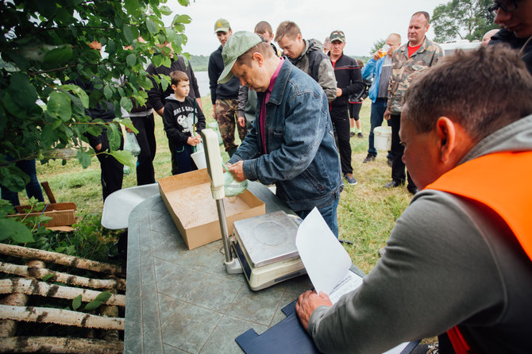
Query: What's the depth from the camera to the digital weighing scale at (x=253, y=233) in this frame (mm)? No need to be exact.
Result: approx. 1107 mm
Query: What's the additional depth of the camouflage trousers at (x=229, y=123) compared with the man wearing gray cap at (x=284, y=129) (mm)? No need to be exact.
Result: approx. 2050 mm
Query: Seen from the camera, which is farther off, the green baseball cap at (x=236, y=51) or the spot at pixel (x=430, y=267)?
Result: the green baseball cap at (x=236, y=51)
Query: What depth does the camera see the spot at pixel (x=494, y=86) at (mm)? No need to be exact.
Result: approx. 681 mm
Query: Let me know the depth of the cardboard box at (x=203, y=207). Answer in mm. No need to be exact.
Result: approx. 1504 mm
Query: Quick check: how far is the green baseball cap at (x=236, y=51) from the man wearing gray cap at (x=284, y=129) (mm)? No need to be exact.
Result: approx. 383 mm
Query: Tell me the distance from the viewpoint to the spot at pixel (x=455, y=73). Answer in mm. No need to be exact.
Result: approx. 702 mm
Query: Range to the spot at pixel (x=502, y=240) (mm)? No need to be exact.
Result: approx. 611 mm
